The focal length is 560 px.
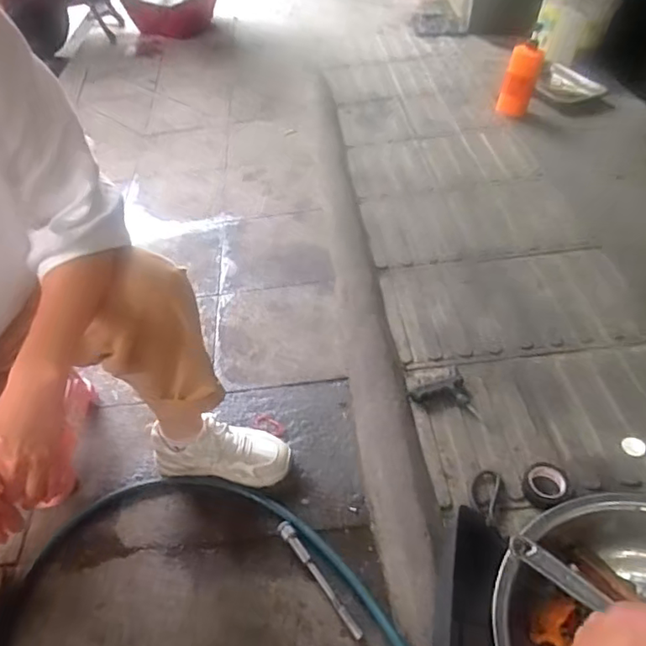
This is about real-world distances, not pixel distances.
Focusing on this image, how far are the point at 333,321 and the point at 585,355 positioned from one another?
1.580 ft

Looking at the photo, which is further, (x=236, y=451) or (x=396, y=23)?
(x=396, y=23)

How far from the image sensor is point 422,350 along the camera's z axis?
1099 mm

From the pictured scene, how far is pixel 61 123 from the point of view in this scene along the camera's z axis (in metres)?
0.55

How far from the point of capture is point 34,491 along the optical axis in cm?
50.2

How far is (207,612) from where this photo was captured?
797mm

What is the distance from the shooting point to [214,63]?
2.10 metres

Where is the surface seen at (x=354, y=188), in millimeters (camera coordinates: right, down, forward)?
(84, -357, 1493)

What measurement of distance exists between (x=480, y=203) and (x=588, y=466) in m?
0.70

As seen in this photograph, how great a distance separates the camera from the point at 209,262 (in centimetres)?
135.0

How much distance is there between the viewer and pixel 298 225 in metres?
1.42

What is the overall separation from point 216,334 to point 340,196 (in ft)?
1.79

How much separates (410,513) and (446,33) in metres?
1.87

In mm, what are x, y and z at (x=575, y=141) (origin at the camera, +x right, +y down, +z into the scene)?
(710, -512, 1607)

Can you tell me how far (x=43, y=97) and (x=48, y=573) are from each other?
668mm

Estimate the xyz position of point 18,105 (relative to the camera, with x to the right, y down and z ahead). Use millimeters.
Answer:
(-289, -207, 525)

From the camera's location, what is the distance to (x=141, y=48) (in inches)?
86.51

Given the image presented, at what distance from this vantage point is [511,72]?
1647 millimetres

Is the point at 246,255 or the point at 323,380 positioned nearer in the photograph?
the point at 323,380

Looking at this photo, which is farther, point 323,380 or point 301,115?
point 301,115

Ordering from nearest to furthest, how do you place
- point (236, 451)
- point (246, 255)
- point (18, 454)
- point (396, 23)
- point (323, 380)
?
point (18, 454) → point (236, 451) → point (323, 380) → point (246, 255) → point (396, 23)

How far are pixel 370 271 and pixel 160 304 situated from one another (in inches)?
26.95

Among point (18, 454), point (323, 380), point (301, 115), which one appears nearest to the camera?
point (18, 454)
